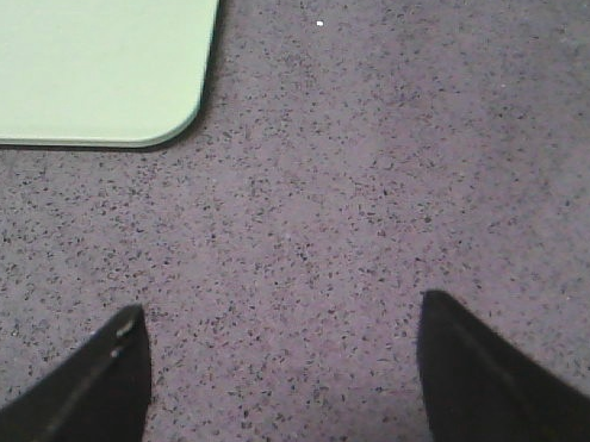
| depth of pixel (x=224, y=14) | 399 mm. |
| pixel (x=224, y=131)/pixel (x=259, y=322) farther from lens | Pixel (x=224, y=131). |
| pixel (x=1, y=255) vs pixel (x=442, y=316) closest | Pixel (x=442, y=316). |
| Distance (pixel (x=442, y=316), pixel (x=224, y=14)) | 344 mm. |
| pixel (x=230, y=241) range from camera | 305 mm. |
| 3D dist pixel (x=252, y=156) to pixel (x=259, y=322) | 100 mm. |
